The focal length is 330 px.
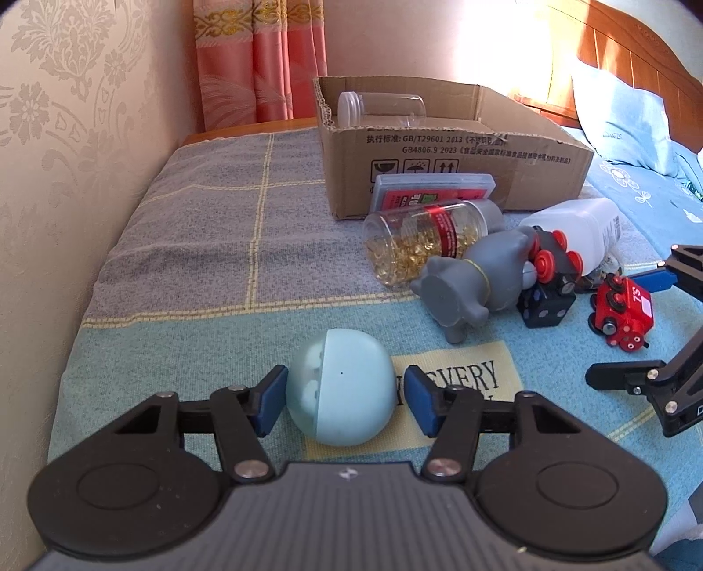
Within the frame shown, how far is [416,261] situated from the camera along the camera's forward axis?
18.3cm

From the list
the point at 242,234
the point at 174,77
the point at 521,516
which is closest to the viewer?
the point at 521,516

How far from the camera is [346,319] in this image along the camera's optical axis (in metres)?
0.19

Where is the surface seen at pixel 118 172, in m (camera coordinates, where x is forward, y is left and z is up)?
(0.255, 0.233, 0.125)

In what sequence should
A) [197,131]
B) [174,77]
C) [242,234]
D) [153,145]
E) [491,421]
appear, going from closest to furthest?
[491,421], [242,234], [153,145], [174,77], [197,131]

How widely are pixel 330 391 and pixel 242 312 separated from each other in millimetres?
90

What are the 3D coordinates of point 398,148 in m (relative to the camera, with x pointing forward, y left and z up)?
(0.209, -0.035, 0.101)

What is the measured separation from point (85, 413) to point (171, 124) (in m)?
0.41

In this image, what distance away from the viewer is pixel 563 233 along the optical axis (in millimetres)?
173

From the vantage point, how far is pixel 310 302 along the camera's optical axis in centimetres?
19.8

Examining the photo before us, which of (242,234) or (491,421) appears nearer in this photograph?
(491,421)

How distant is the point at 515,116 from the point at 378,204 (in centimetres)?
28.1

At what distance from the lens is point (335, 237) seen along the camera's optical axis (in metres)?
0.23

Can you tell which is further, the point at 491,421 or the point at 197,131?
the point at 197,131

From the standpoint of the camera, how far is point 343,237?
234 mm

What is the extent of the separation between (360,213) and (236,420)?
0.20m

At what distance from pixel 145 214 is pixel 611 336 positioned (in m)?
0.39

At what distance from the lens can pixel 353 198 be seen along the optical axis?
0.23m

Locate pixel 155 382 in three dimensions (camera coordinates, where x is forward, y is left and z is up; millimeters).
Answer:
(155, 107, -49)

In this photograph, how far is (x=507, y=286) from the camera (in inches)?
6.38

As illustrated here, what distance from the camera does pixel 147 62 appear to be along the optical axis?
271 mm

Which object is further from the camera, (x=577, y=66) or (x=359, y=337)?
(x=577, y=66)

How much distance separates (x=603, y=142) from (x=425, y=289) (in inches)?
43.30
